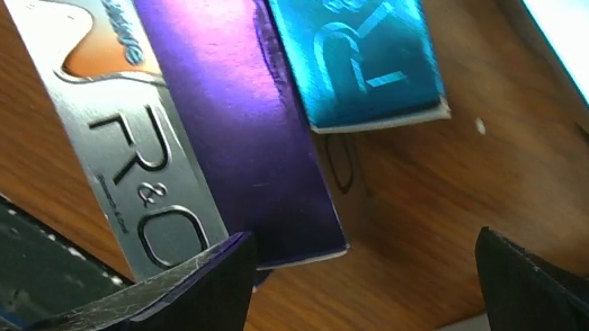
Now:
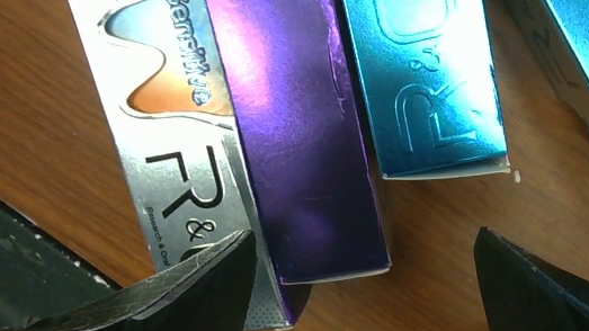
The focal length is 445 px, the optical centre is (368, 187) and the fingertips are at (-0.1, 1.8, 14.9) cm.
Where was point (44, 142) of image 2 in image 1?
[6, 118]
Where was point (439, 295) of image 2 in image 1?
[408, 255]
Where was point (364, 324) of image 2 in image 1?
[333, 287]
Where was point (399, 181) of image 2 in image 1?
[339, 135]
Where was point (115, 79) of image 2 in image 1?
[48, 45]
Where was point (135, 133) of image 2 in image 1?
[75, 99]
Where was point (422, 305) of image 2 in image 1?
[391, 267]
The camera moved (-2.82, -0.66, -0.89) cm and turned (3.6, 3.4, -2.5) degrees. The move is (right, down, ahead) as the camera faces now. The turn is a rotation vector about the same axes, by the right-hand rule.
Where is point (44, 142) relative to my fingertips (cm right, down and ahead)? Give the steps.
Match in image 1: (6, 118)
Lens distortion: small
Without the rotation = (6, 118) rotated by (-3.6, -3.4, 2.5) degrees = (-34, 127)
Disparity in x = -34 - 44 = -78 px
Pixels from centre = -34 - 368 = -402 px
Depth = (focal length * move right - pixels from centre * move ahead) / disparity = (445 * (-2.82) - (-402) * (-0.89)) / (-78) = (-1254.9 - 357.78) / (-78) = -1612.68 / (-78) = 20.7 cm
Right of the camera ~ -15.3 cm
Down from the camera ~ -2.1 cm
From the fingertips = (right, down, depth) - fingertips = (-15.3, -2.1, 20.7) - (-0.1, 1.8, 14.9) = (-15.2, -3.9, 5.8) cm
Is that point where the fingertips would close? no
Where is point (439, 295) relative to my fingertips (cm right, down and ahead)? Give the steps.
Match in image 1: (408, 255)
Lens distortion: small
Without the rotation = (408, 255) rotated by (-3.6, -3.4, 2.5) degrees = (378, 285)
Disparity in x = 378 - 439 = -61 px
Pixels from centre = 378 - 368 = 10 px
Depth = (focal length * move right - pixels from centre * move ahead) / disparity = (445 * (-2.82) - 10 * (-0.89)) / (-61) = (-1254.9 - (-8.9)) / (-61) = -1246 / (-61) = 20.4 cm
Right of the camera = (x - centre x) * depth / focal length = (439 - 368) * 20.4 / 445 = 3.3 cm
Down from the camera = (y - centre y) * depth / focal length = (295 - 187) * 20.4 / 445 = 5.0 cm
From the fingertips = (right, down, depth) - fingertips = (3.3, 5.0, 20.4) - (-0.1, 1.8, 14.9) = (3.4, 3.2, 5.5) cm
Is that point where the fingertips would close? no
